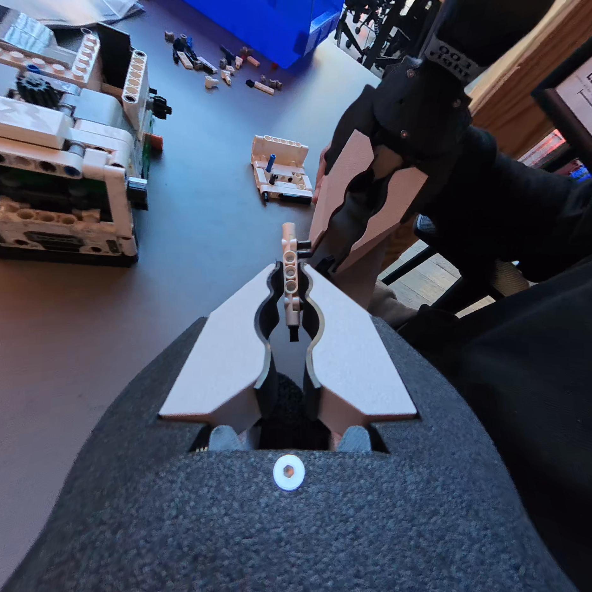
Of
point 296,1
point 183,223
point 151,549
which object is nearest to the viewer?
point 151,549

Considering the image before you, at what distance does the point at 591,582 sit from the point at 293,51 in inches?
21.84

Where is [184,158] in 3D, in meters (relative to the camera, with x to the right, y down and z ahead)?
(-0.097, -0.120, 0.221)

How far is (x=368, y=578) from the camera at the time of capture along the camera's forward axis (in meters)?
0.039

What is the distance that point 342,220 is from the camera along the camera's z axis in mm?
268

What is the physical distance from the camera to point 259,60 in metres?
0.353

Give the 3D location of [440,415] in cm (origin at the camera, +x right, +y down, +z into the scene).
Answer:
(3.6, 3.0, 6.5)

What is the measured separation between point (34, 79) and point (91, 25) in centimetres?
23.0

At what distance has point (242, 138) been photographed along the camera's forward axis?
263 mm

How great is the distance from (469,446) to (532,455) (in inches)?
7.39

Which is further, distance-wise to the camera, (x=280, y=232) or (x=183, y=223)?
(x=280, y=232)

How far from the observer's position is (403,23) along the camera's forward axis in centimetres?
243.0

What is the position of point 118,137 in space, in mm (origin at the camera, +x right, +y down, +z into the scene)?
(-88, -79, 125)

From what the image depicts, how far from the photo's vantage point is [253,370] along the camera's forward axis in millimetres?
75

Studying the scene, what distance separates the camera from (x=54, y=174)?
0.364 ft

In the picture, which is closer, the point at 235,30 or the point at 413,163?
the point at 413,163

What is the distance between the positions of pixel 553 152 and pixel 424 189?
49.0 centimetres

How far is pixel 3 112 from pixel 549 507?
353 mm

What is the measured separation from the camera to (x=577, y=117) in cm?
42.2

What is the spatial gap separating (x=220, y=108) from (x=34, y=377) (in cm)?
28.7

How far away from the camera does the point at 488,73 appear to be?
62.5 centimetres

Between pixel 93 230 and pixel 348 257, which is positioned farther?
pixel 348 257

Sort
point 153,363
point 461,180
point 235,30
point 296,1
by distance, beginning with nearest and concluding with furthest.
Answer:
point 153,363
point 461,180
point 296,1
point 235,30
